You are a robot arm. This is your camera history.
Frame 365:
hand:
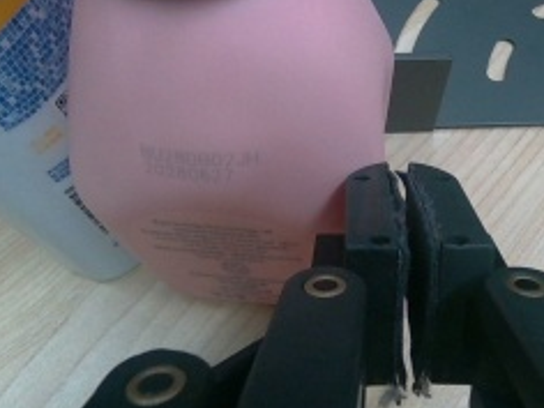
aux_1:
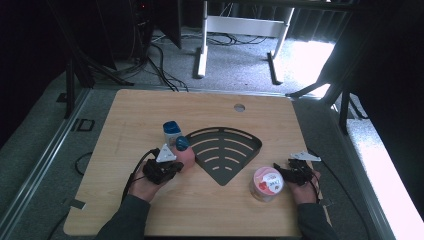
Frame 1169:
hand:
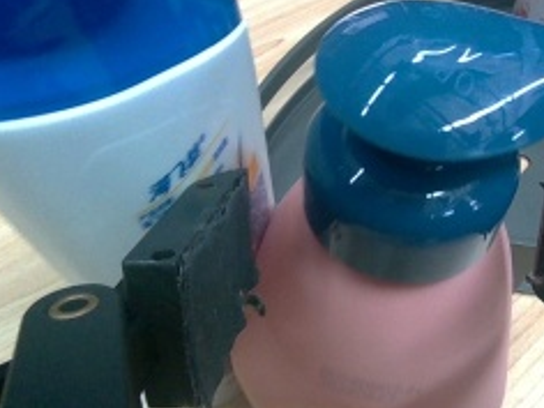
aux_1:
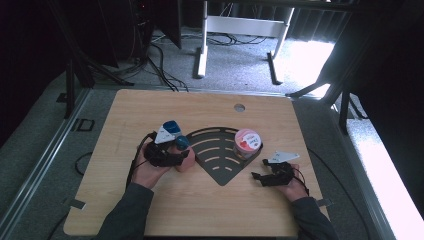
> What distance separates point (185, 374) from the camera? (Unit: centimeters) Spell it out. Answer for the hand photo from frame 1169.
Seven centimetres
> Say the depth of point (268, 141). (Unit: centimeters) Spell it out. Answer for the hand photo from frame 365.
Nine centimetres
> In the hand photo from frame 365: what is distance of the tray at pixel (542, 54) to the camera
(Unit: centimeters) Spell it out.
Twenty centimetres
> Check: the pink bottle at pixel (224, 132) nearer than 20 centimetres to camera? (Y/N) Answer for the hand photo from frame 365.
Y
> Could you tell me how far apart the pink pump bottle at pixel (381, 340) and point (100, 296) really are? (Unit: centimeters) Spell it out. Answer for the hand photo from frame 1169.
Five centimetres
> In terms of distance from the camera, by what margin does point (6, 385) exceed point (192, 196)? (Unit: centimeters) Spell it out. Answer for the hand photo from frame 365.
Five centimetres
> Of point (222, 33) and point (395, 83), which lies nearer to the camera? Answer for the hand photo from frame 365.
Point (222, 33)
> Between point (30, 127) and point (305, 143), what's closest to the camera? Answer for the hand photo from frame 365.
Point (305, 143)
